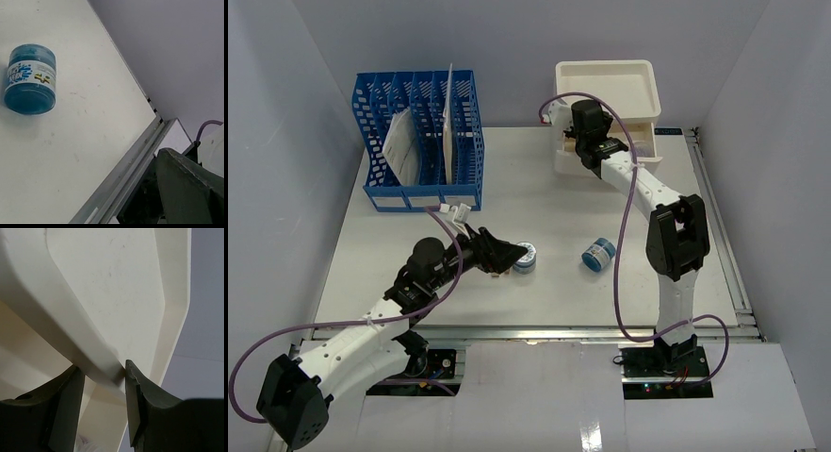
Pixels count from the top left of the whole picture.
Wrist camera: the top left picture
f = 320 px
How long is the small blue jar at x=30, y=77 physically?
A. 0.9 centimeters
B. 9.2 centimeters
C. 2.0 centimeters
D. 4.3 centimeters
B. 9.2 centimeters
Please check if the small blue jar at x=30, y=77's width goes beyond 10 centimeters.
A. Yes
B. No
B. No
